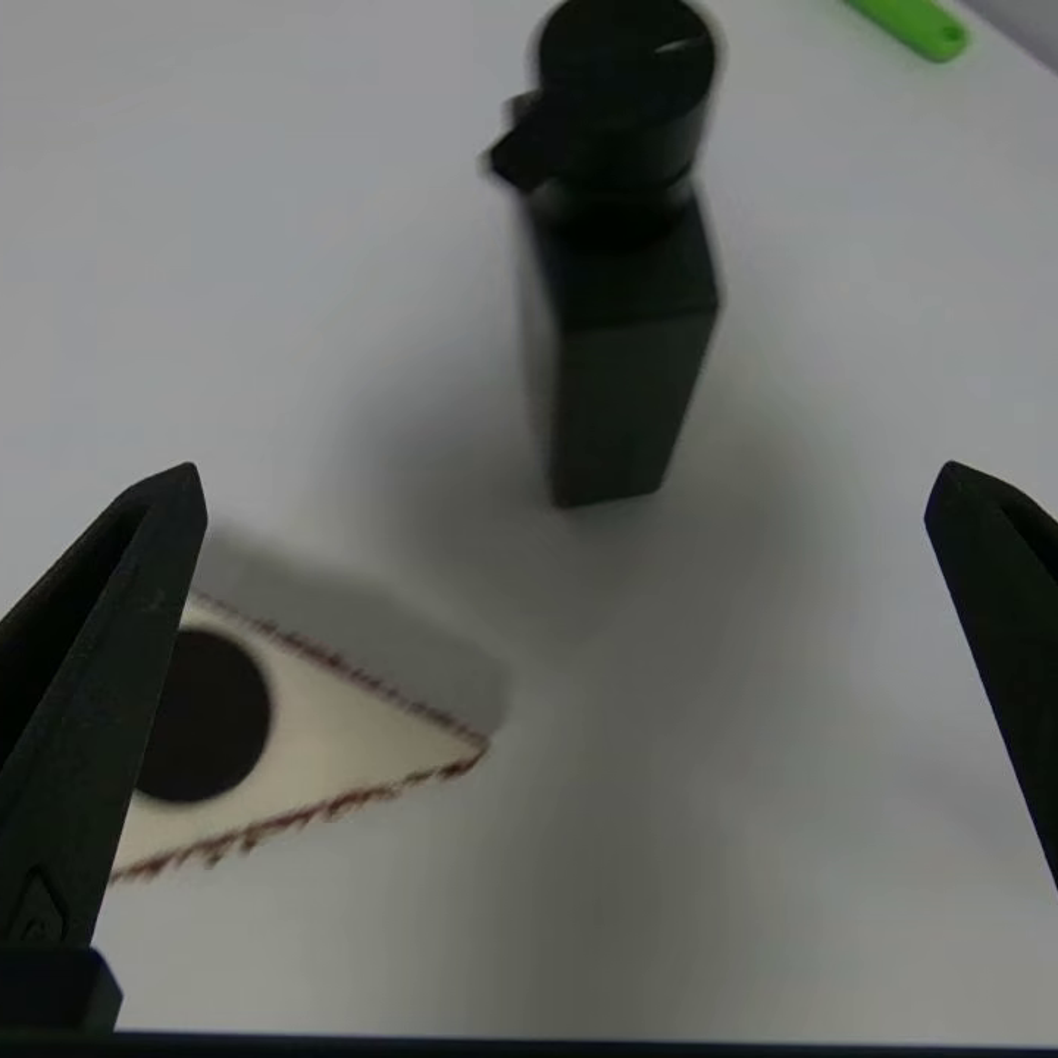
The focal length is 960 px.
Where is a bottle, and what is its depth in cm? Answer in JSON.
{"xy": [594, 152], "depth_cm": 17.3}
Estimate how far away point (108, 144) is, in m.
0.35
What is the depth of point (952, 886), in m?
0.26
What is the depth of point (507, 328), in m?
0.32
